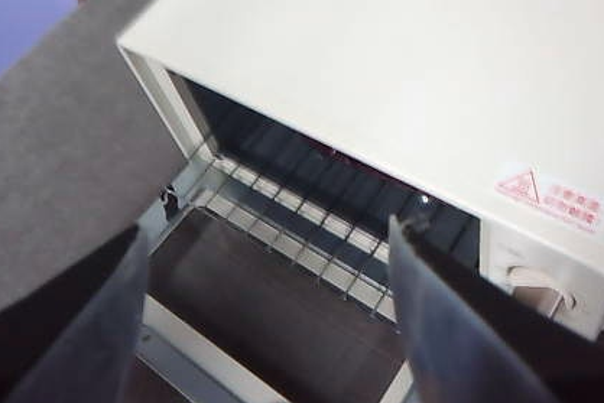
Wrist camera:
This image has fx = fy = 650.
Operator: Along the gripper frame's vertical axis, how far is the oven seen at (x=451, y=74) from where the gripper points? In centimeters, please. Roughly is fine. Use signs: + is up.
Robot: -4
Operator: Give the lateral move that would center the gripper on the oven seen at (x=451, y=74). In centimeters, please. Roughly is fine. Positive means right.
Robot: 10
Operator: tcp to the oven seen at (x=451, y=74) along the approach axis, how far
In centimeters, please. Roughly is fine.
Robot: 25
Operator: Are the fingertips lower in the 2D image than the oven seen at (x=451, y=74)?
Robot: yes
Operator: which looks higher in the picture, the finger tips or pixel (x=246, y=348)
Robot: the finger tips
